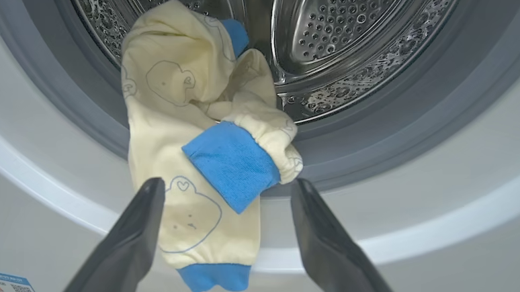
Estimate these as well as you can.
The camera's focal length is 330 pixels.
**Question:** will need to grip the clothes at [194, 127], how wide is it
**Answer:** roughly 11.9 cm

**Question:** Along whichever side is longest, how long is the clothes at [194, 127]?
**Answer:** I'd put the clothes at [194, 127] at 24.5 cm.

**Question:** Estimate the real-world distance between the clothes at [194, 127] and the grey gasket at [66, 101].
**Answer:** It's about 8.9 cm.

